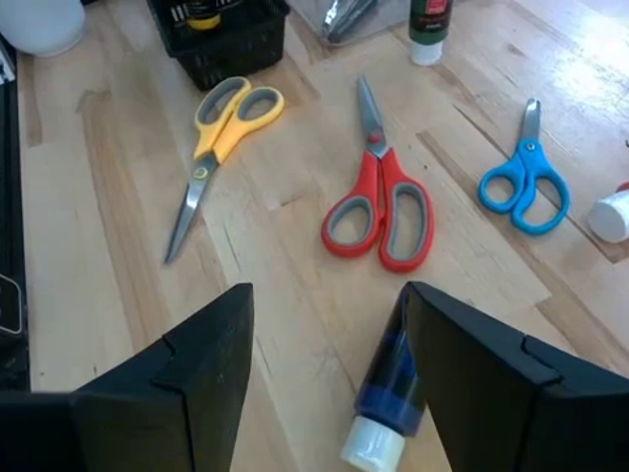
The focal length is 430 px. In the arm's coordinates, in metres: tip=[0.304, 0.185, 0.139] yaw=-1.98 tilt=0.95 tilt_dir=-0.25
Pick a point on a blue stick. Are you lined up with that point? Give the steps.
Blue stick: at (389, 392)
Going straight down, the gripper lands at: (373, 402)
Error right in the image ~ 0.008 m
Error up in the image ~ 0.004 m
Image right, in the arm's axes = (cos(yaw), sin(yaw)) = (cos(-1.98), sin(-1.98)) = (-0.398, -0.917)
Image up, in the arm's axes = (-sin(yaw), cos(yaw)) = (0.917, -0.398)
Move = error right * image right + error up * image up = 0.008 * (-0.398, -0.917) + 0.004 * (0.917, -0.398) = (0.000, -0.009) m
Target = tip + move = (0.304, 0.185) + (0.000, -0.009) = (0.304, 0.176) m
Length of the move = sqrt(0.000**2 + (-0.009)**2) = 0.009 m
Lined up (within 0.02 m)? 0.009 < 0.02, so yes
